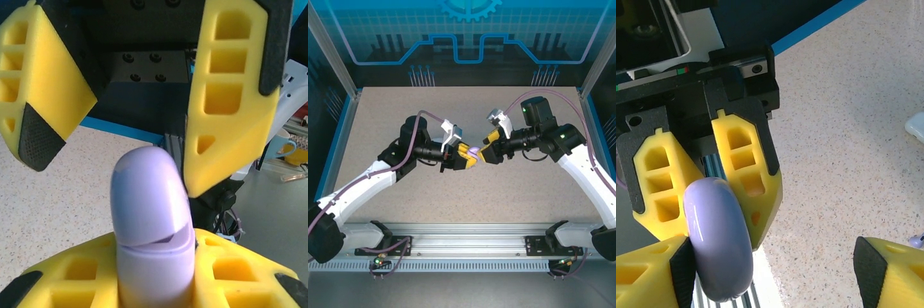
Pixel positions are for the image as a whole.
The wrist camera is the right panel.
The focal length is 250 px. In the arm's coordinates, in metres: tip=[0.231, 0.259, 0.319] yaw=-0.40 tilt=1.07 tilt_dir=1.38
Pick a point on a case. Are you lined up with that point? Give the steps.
Case: pixel (717, 244)
Spot straight below the gripper: (861, 298)
Gap right in the image: about -0.015 m
Gap up in the image: about -0.001 m
Image right, in the arm's axes = (cos(yaw), sin(yaw)) = (cos(-0.40), sin(-0.40)) = (0.921, -0.389)
Image up, in the arm's axes = (-sin(yaw), cos(yaw)) = (0.389, 0.921)
Move = gap right * image right + gap up * image up = -0.015 * (0.921, -0.389) + (-0.001) * (0.389, 0.921) = (-0.014, 0.005) m
Goal = tip + move = (0.231, 0.259) + (-0.014, 0.005) = (0.217, 0.264) m
Distance to move = sqrt((-0.014)^2 + 0.005^2) = 0.015 m
Lined up (within 0.02 m)? 0.015 < 0.02, so yes
